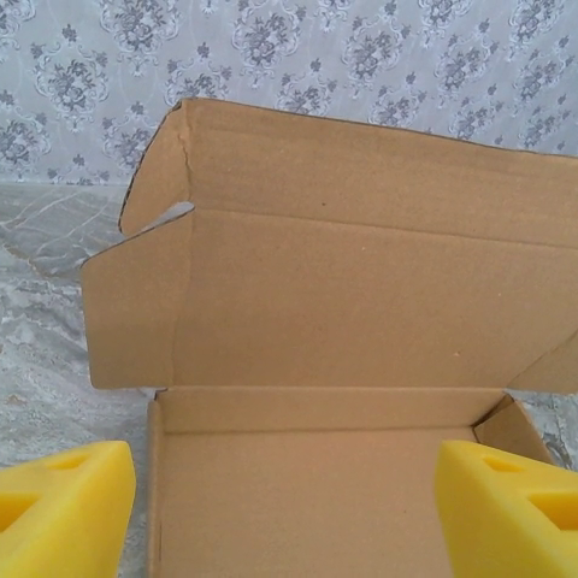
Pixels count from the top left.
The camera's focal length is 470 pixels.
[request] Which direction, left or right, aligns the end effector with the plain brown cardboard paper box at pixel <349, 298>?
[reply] The plain brown cardboard paper box at pixel <349, 298>? right.
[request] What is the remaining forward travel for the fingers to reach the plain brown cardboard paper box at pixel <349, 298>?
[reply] It's 16.2 cm.
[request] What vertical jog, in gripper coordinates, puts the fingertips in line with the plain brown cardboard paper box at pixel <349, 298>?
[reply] For the arm to point straight at the plain brown cardboard paper box at pixel <349, 298>, its up/down shift in the tool frame is 4.4 cm down.
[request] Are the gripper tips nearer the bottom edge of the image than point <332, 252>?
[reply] Yes.
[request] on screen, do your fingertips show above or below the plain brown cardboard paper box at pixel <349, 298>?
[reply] The fingertips appear below the plain brown cardboard paper box at pixel <349, 298> in the photo.
